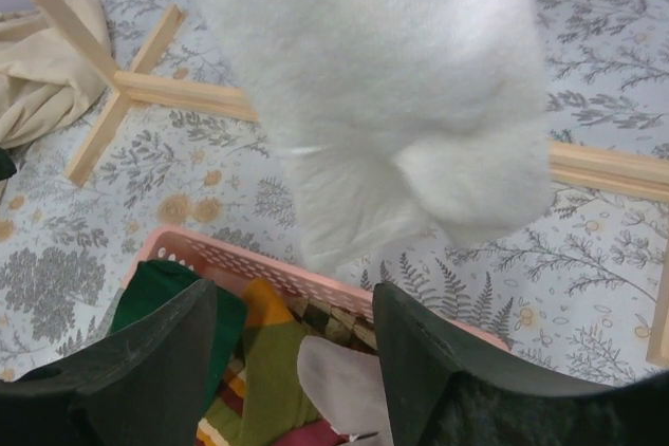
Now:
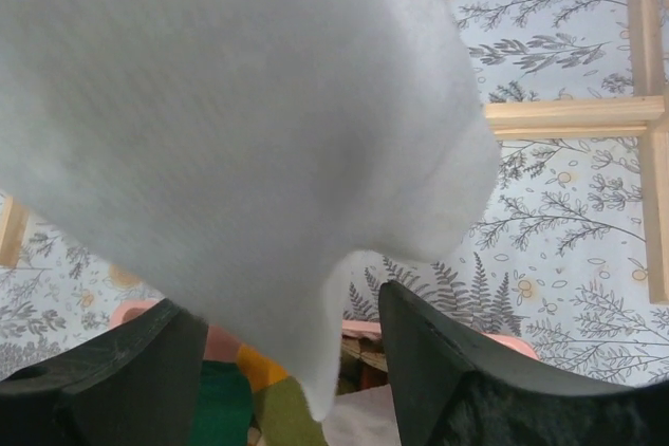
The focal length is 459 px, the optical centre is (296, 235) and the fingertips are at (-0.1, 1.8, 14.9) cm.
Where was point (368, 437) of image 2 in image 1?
[337, 383]
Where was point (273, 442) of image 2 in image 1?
[252, 377]
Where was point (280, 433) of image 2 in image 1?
[261, 371]
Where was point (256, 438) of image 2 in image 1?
[238, 368]
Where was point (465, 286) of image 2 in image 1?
[469, 300]
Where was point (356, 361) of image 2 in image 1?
[349, 334]
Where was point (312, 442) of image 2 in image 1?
[287, 386]
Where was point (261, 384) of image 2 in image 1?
[258, 321]
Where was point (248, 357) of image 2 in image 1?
[254, 293]
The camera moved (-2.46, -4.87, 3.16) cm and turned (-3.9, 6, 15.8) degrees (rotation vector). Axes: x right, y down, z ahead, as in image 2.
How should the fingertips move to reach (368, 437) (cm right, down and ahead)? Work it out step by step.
Match in image 1: (337, 383)
Lens distortion: small
With the camera's turn undone = (337, 383) rotated by (3.9, -6, -15.8) degrees = (323, 339)
Shift in y = 339 - 437 = -98 px
Pixels from centre = 339 - 235 = 104 px
Depth = (focal length × move down - pixels from centre × move ahead) / shift = (459 × (-4.87) - 104 × 3.16) / (-98) = (-2235.33 - 328.64) / (-98) = -2563.97 / (-98) = 26.2 cm
Right of the camera = (x - centre x) × depth / focal length = (368 - 296) × 26.2 / 459 = 4.1 cm
Down from the camera = (y - centre y) × depth / focal length = (437 - 235) × 26.2 / 459 = 11.5 cm
From the fingertips = (right, down, depth) - fingertips = (4.1, 11.5, 26.2) - (-0.1, 1.8, 14.9) = (4.2, 9.7, 11.3) cm
Between the fingers? no
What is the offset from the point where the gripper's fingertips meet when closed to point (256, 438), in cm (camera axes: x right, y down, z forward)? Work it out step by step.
Match in image 1: (238, 368)
Lens distortion: small
With the camera's turn undone = (238, 368) rotated by (3.9, -6, -15.8) degrees = (225, 354)
Shift in y = 354 - 438 = -84 px
Pixels from centre = 354 - 235 = 119 px
Depth = (focal length × move down - pixels from centre × move ahead) / shift = (459 × (-4.87) - 119 × 3.16) / (-84) = (-2235.33 - 376.04) / (-84) = -2611.37 / (-84) = 31.1 cm
Right of the camera = (x - centre x) × depth / focal length = (256 - 296) × 31.1 / 459 = -2.7 cm
Down from the camera = (y - centre y) × depth / focal length = (438 - 235) × 31.1 / 459 = 13.8 cm
From the fingertips = (right, down, depth) - fingertips = (-2.7, 13.8, 31.1) - (-0.1, 1.8, 14.9) = (-2.6, 12.0, 16.2) cm
Between the fingers? no
